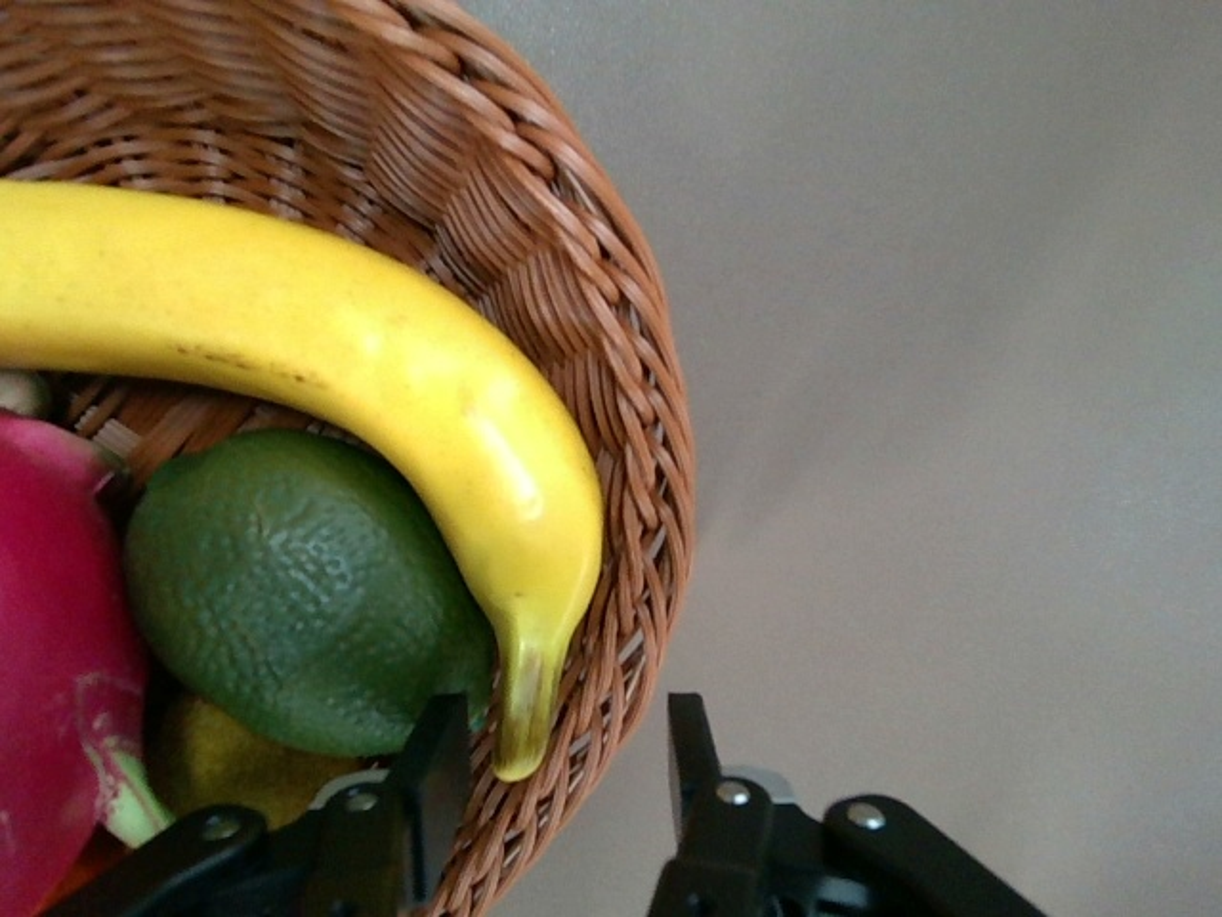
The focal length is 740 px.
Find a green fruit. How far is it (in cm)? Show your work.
Location: (287, 593)
Edges: (216, 445), (384, 753)
Size in pixels = √((384 − 216)² + (753 − 445)²) = 351 px
Physical size ≈ 6.9 cm
Depth = focal length × physical size ÷ size in pixels = 740 × 6.9 ÷ 351 = 14.5 cm
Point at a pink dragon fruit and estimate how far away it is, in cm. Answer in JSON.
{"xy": [48, 669], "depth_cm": 12.2}
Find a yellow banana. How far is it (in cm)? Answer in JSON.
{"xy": [327, 327], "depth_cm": 13.6}
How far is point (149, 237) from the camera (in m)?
0.133
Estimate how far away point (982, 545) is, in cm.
25.7
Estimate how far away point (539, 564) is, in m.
0.145
